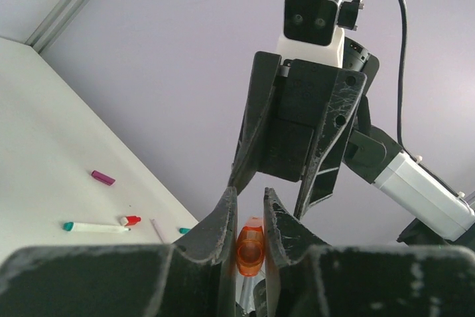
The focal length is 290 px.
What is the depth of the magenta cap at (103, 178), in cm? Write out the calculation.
Physical size ≈ 4.1 cm
Endpoints: (91, 173), (113, 183)
Size in pixels = √((113 − 91)² + (183 − 173)²) = 24 px
Distance from the camera = focal length × physical size ÷ size in pixels = 290 × 4.1 ÷ 24 = 49.5 cm
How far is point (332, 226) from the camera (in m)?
0.75
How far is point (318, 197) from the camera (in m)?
0.23
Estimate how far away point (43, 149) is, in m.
0.46
